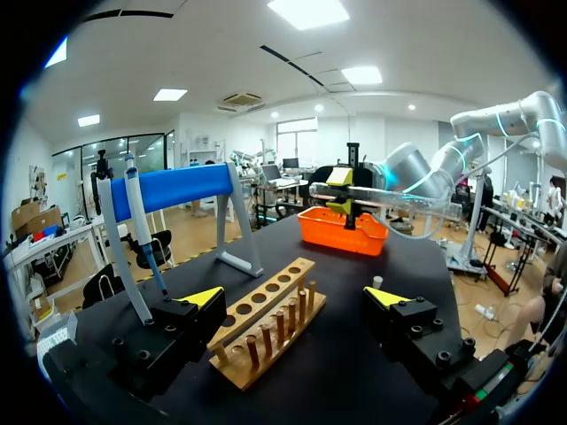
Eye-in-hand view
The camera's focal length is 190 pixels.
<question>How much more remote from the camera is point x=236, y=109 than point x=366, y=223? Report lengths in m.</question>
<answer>3.56</answer>
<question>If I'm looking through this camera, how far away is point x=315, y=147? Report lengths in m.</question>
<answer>5.51</answer>
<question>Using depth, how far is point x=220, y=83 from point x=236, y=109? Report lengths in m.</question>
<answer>1.72</answer>
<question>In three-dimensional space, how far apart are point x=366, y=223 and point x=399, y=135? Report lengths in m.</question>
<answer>4.92</answer>
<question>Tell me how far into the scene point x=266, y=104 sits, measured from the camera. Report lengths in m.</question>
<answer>4.16</answer>
